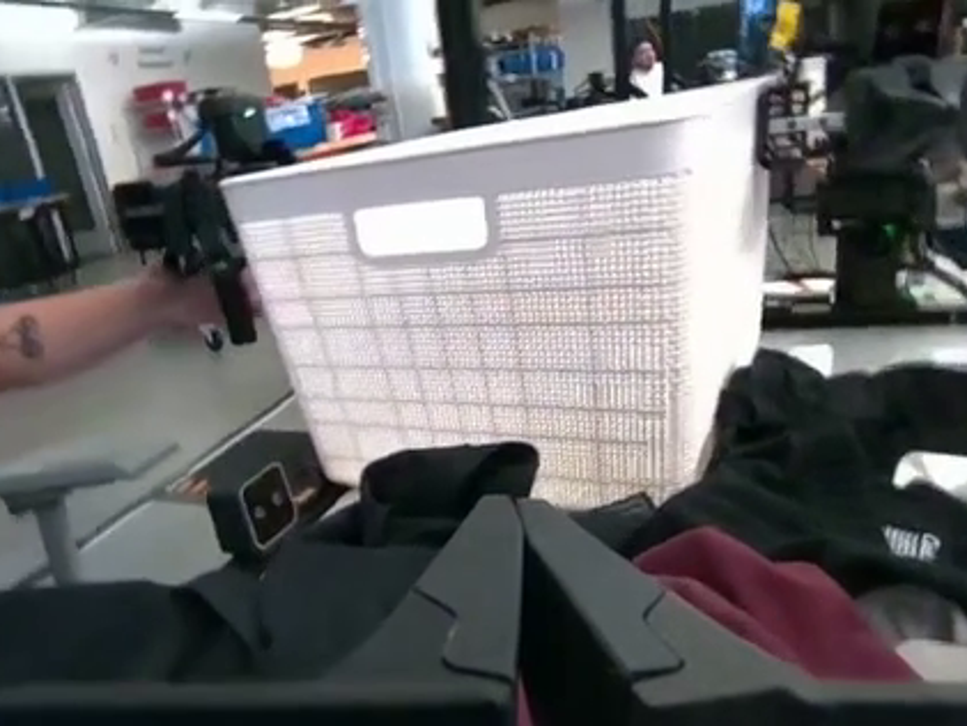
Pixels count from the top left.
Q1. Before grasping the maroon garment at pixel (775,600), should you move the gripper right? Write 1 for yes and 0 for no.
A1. 1

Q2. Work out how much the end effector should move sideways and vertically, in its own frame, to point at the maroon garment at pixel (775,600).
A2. right by 7.6 cm / down by 5.7 cm

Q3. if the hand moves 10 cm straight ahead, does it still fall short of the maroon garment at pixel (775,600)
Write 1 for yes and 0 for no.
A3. 0

